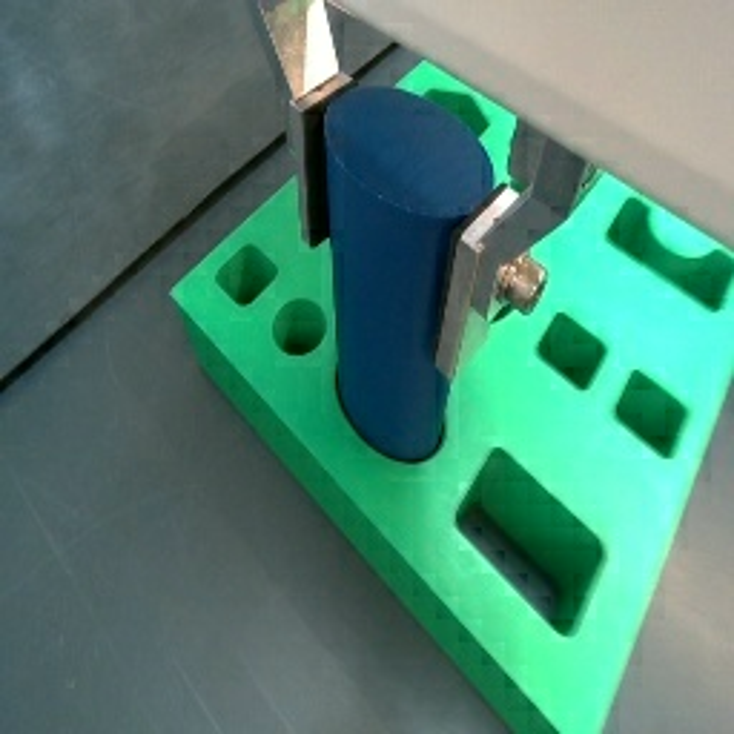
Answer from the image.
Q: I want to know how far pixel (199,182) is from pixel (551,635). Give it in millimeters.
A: Best guess: 302 millimeters.
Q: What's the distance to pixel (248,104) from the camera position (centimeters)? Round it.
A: Pixel (248,104) sits about 34 centimeters away.
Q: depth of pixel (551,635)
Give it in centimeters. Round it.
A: Estimated at 16 centimeters.
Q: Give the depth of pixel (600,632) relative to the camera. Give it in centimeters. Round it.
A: Maybe 16 centimeters.
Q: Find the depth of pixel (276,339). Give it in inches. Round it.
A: The camera is 9 inches from pixel (276,339).
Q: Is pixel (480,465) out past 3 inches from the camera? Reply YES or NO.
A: YES
